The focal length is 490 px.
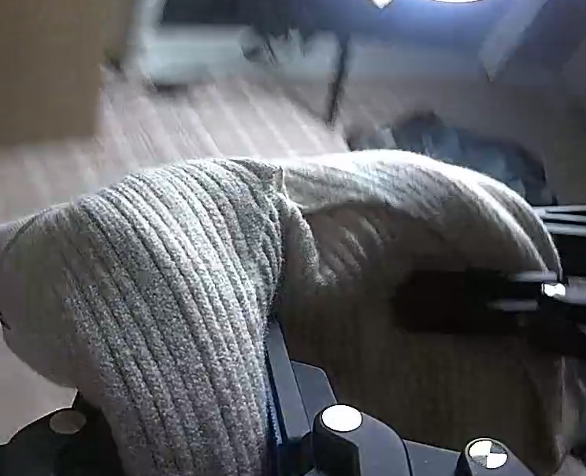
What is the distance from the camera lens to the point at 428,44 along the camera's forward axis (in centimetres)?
95.2

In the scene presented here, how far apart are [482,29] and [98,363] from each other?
45.71 inches

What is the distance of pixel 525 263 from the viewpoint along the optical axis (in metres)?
0.145

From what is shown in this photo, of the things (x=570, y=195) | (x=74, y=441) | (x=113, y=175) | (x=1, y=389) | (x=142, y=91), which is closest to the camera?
(x=74, y=441)

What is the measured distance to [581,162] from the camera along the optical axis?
1.008 meters

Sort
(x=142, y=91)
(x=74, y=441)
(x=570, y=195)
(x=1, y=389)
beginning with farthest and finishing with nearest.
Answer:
1. (x=570, y=195)
2. (x=142, y=91)
3. (x=1, y=389)
4. (x=74, y=441)

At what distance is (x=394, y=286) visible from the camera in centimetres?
14.1

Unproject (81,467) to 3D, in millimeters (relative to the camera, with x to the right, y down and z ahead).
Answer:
(-33, 40, 69)

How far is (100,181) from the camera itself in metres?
0.411

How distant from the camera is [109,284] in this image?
3.28 inches

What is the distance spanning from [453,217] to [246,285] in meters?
0.069

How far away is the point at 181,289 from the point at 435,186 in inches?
3.20

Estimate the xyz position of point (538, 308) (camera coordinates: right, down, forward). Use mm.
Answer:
(80, 24, 142)

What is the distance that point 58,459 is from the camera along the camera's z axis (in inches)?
2.51

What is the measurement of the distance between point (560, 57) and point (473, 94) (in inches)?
29.15

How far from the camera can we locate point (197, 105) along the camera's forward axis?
0.530 metres

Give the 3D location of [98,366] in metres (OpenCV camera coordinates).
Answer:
(-0.033, 0.023, 0.076)

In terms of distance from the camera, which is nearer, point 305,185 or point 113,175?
point 305,185

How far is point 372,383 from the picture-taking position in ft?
0.464

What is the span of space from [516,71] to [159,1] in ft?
3.384

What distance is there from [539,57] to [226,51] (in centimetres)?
112.0

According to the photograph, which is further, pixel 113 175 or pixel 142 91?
pixel 142 91

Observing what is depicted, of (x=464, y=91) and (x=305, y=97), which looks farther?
(x=464, y=91)
